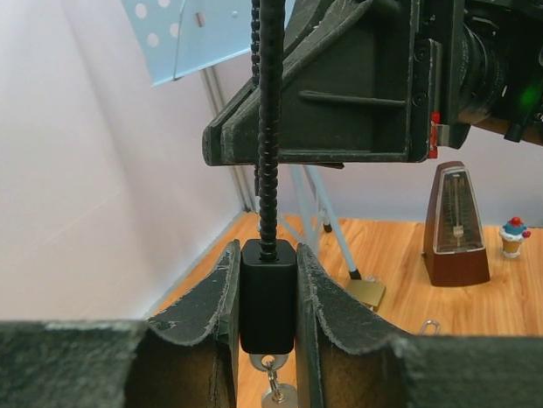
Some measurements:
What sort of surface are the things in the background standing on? They are standing on a light brown surface with a wood-grain look.
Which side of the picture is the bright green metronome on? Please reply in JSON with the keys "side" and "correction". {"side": "right", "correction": "The metronome is brown, not bright green."}
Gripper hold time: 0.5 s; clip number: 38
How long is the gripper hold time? The gripper hold time is 0.5 s.
Is the spot at (415, 142) in front of the spot at (100, 186), as seen from the camera? Answer in JSON. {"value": true}
The spot at (315, 101) vs the spot at (343, 246): is the first one farther from the camera? Answer in JSON. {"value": false}
How far does the small toy at (515, 235) lie from the point of view of this shot (inches)? Roughly is fine. Answer in JSON. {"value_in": 25}
In this picture, how far from the camera is the brown metronome at (455, 225) (inches)? Roughly is fine. Answer in JSON. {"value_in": 24}
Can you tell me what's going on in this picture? A gripper's dark jaws are closed around a black block with a ridged black cord or rod rising from it, while another black gripper reaches in above and a metronome and a small colourful figure stand in the background.
